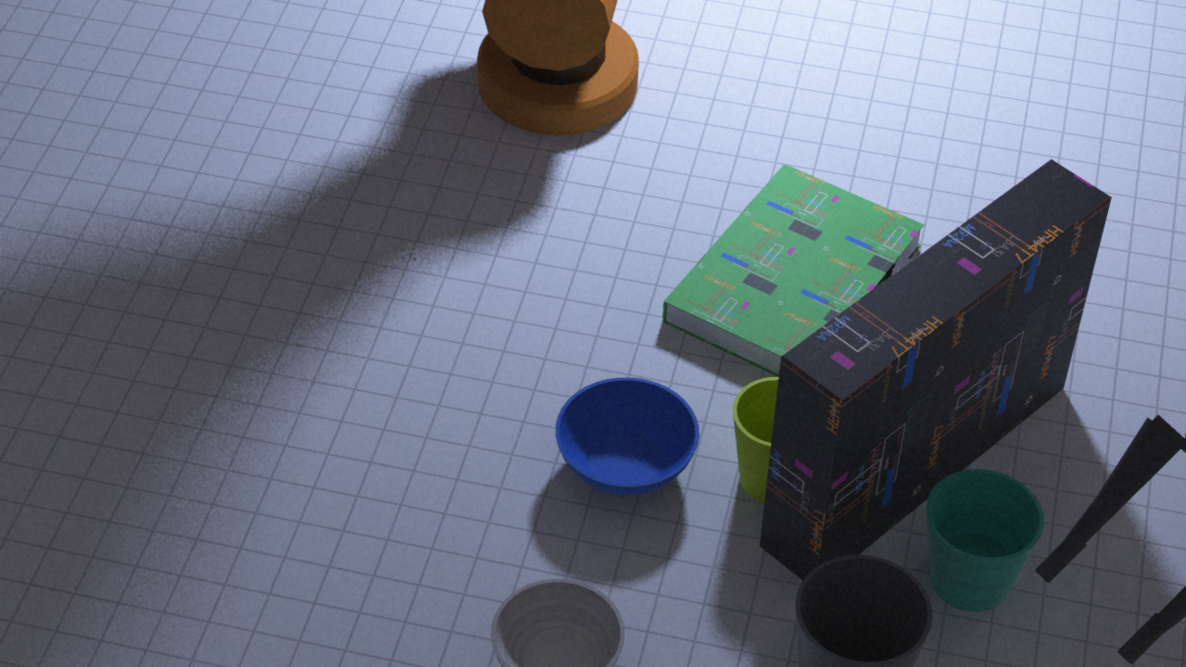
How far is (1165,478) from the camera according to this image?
1720mm

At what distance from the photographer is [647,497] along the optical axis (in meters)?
1.698

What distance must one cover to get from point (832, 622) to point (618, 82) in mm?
599

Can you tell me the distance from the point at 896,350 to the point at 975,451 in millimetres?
226

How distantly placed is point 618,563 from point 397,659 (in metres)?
0.177

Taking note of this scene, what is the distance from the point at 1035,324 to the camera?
1.661 meters

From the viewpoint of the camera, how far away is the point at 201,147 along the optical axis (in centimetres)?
195.4

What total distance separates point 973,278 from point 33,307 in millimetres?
752

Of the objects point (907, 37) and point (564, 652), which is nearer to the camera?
point (564, 652)

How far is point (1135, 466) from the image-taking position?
1451 mm

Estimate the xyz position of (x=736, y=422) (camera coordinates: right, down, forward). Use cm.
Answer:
(10.3, 6.5, 164.8)

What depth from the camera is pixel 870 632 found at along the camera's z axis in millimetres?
1564

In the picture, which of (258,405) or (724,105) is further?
(724,105)

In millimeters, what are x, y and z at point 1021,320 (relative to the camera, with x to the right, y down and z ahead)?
(308, -9, 1638)

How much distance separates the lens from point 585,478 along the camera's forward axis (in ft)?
5.469

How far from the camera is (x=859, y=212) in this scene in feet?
6.159

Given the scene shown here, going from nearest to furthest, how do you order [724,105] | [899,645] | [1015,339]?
[899,645], [1015,339], [724,105]
